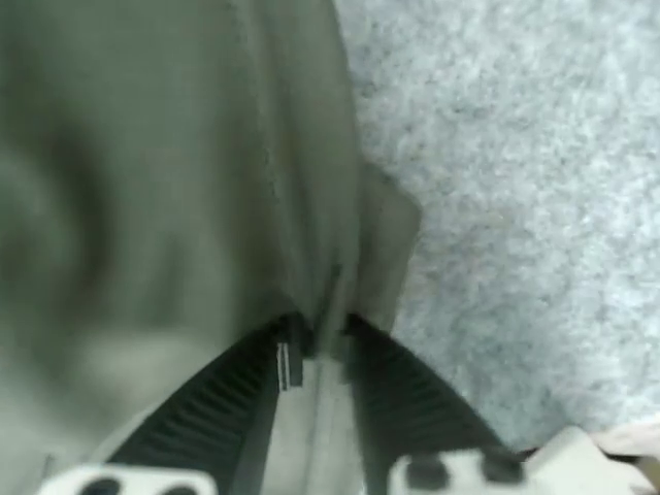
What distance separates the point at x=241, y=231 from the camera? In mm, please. 111 millimetres
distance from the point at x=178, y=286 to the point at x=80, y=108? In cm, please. 4.5 centimetres
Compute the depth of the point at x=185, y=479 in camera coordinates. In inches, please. 2.8 inches
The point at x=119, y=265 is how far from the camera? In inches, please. 4.4 inches
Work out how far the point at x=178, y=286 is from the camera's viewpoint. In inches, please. 4.5 inches
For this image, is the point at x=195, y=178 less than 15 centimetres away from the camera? Yes
